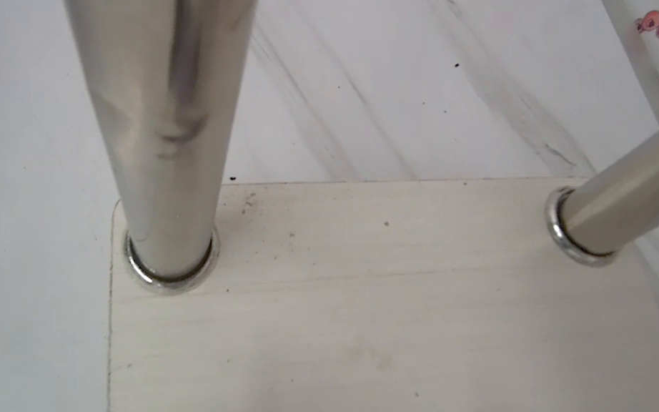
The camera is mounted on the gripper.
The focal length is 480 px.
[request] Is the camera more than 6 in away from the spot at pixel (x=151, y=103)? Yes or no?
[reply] no
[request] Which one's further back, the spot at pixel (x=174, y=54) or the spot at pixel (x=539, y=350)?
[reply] The spot at pixel (x=539, y=350), I'd say.
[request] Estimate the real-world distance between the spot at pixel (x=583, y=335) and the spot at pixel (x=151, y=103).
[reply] It comes to 6.8 in.
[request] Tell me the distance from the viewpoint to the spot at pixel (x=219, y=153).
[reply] About 3.8 in.
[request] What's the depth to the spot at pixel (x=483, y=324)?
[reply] Estimated at 6.9 in.
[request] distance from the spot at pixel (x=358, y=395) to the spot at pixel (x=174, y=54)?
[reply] roughly 4.7 in
